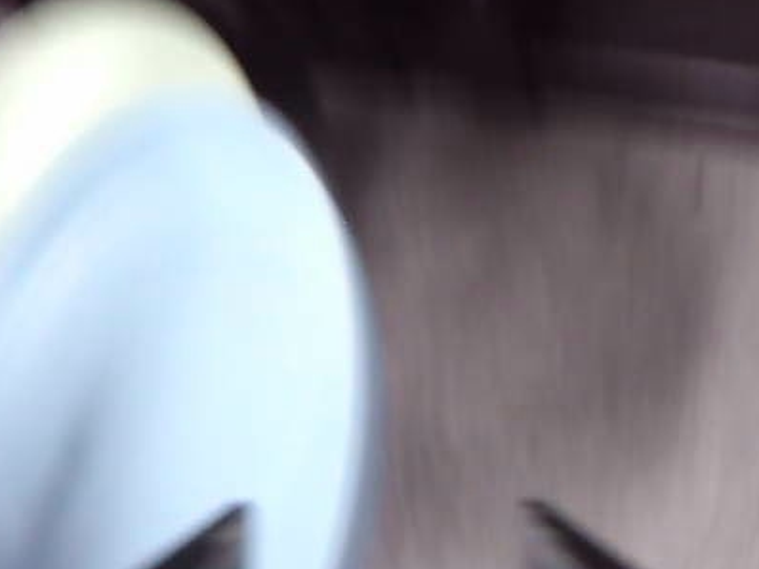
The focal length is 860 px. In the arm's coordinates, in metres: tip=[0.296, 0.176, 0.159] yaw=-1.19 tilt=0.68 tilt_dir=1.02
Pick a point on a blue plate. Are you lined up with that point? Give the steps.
Blue plate: pixel (145, 455)
Spot straight below the gripper: (601, 511)
Error right in the picture ~ -0.102 m
Error up in the picture ~ 0.014 m
Picture right, in the arm's axes = (cos(yaw), sin(yaw)) = (cos(-1.19), sin(-1.19)) = (0.372, -0.928)
Picture up, in the arm's axes = (-sin(yaw), cos(yaw)) = (0.928, 0.372)
Move = error right * picture right + error up * picture up = -0.102 * (0.372, -0.928) + 0.014 * (0.928, 0.372) = (-0.025, 0.100) m
Target = tip + move = (0.296, 0.176) + (-0.025, 0.100) = (0.271, 0.276) m
Length of the move = sqrt((-0.025)**2 + 0.100**2) = 0.103 m
Lined up (within 0.02 m)? 0.103 >= 0.02, so no
